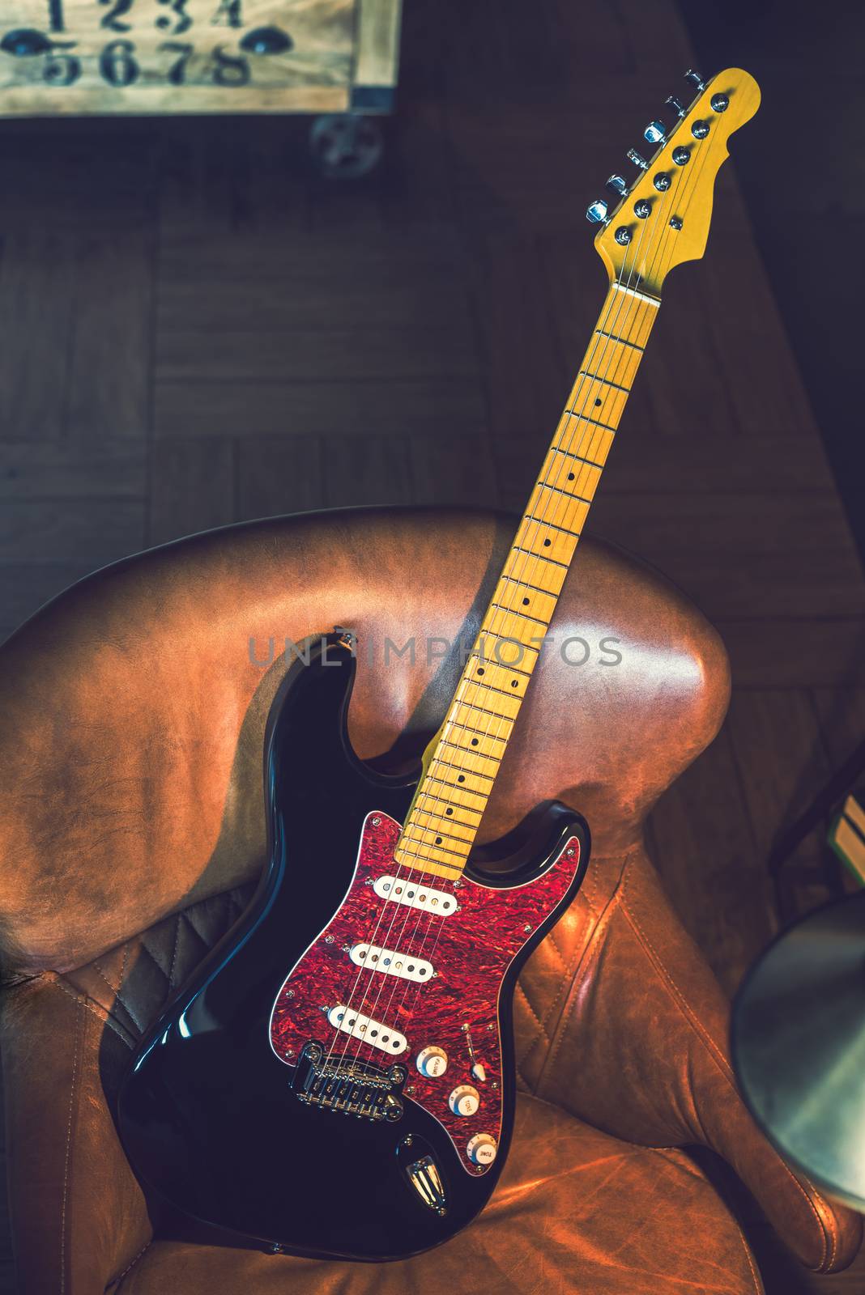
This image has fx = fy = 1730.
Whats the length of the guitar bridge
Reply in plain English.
0.08m or so.

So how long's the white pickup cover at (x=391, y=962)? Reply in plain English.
About 0.06m, I think.

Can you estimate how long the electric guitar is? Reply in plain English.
Best guess, 0.96m.

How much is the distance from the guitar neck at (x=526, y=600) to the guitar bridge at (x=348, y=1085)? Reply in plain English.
The distance is about 0.39m.

